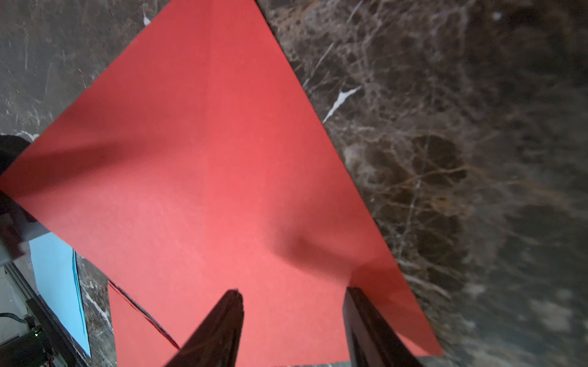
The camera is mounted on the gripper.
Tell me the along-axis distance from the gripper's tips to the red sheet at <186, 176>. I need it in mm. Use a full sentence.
The axial distance from the jaws to the red sheet at <186, 176> is 54 mm.
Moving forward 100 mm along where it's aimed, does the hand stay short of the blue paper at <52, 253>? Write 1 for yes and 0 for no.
1
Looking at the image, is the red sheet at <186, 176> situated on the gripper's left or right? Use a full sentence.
The red sheet at <186, 176> is positioned to the gripper's left.
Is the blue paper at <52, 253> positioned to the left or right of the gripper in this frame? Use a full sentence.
In this image, the blue paper at <52, 253> sits on the gripper's left.
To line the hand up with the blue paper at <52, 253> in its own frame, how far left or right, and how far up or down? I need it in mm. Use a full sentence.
To line the gripper up with the blue paper at <52, 253> in its own frame, it should move 362 mm left and 138 mm down.
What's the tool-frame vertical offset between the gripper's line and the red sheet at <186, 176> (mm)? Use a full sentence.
From the hand camera's perspective, the red sheet at <186, 176> is offset from the gripper centerline by 33 mm up.
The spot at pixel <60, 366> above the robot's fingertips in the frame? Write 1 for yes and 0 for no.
0.
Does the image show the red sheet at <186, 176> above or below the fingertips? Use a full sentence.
The red sheet at <186, 176> appears above the fingertips in the image.
